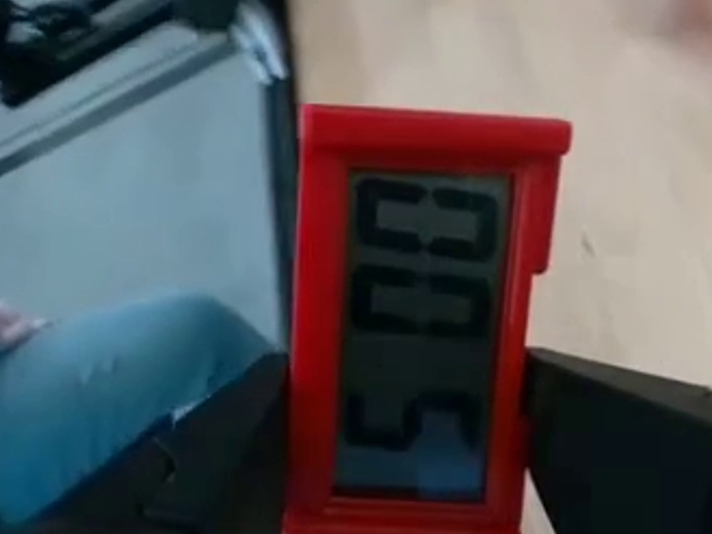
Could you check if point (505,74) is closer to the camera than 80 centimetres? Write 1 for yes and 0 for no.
1
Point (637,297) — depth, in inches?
Maybe 12.5 inches.
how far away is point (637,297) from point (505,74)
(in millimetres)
Best guess: 150 millimetres.
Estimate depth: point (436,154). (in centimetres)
Around 9.3 centimetres.
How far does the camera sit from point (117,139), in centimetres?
Somewhere near 185.9 centimetres.
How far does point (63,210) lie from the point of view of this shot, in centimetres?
About 186.2 centimetres.
